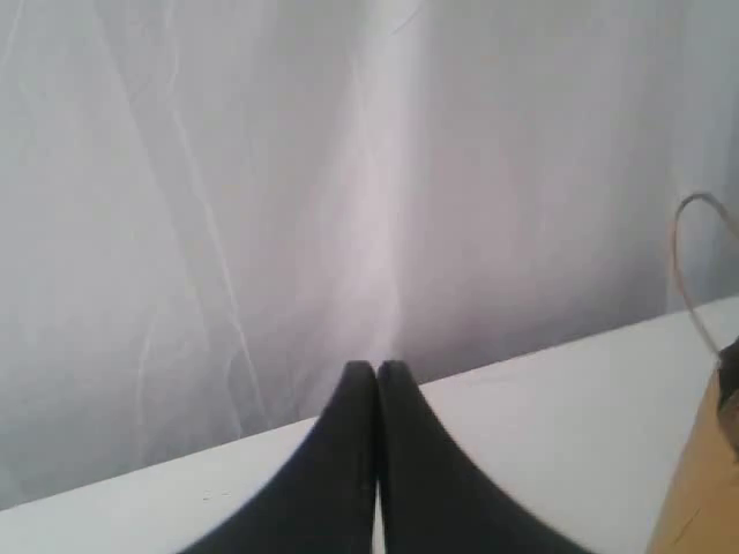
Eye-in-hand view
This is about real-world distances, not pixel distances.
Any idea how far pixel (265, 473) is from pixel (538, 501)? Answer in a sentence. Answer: The distance separating pixel (265, 473) and pixel (538, 501) is roughly 306 millimeters.
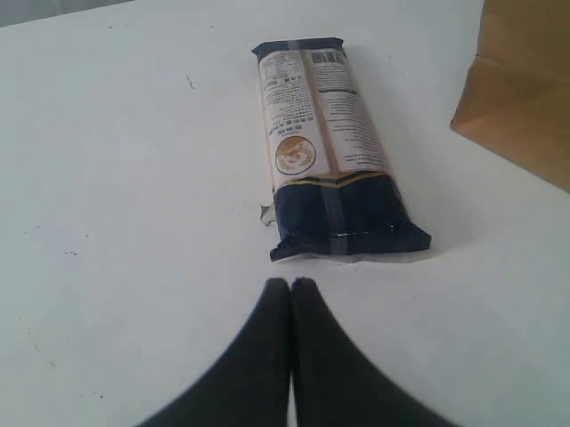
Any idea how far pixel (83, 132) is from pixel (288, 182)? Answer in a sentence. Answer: The distance separating pixel (83, 132) and pixel (288, 182) is roughly 222 millimeters.
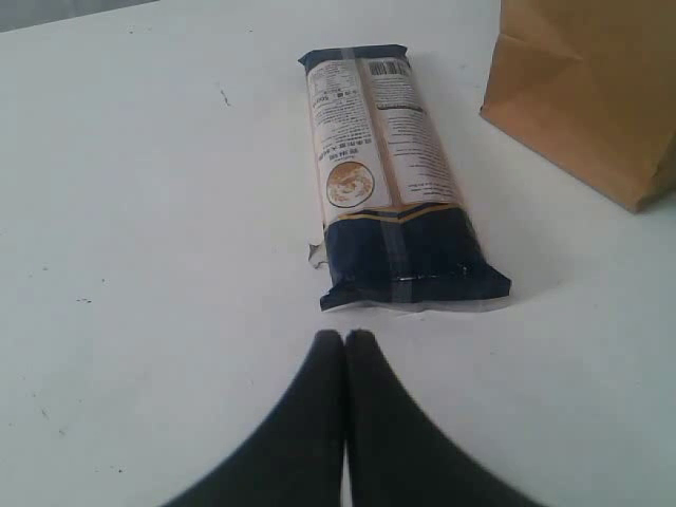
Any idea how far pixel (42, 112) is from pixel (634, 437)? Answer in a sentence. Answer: The distance separating pixel (42, 112) and pixel (634, 437) is roughly 492 millimeters.
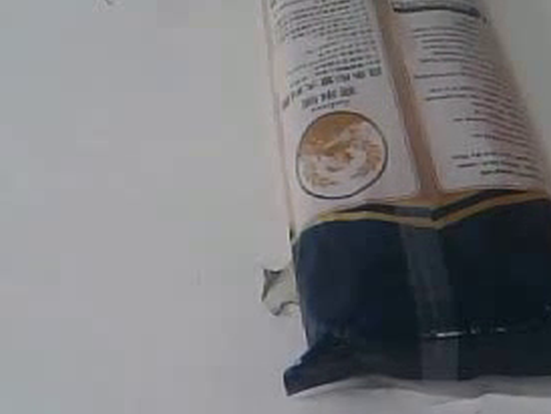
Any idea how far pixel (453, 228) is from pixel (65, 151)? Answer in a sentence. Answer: The distance separating pixel (453, 228) and pixel (65, 151) is roughly 164 millimeters.
